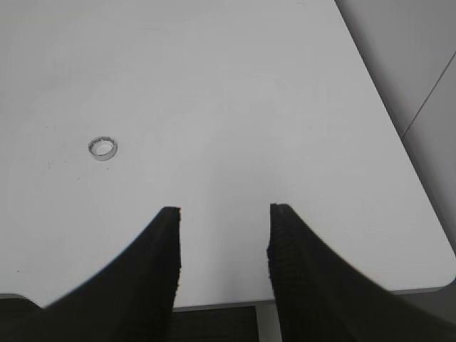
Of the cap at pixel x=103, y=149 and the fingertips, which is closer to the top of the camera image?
the cap at pixel x=103, y=149
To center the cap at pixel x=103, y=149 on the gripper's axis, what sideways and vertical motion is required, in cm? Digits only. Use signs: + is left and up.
(14.4, -9.3)
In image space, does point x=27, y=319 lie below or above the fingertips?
below
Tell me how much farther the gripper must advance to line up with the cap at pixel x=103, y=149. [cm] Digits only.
29.7
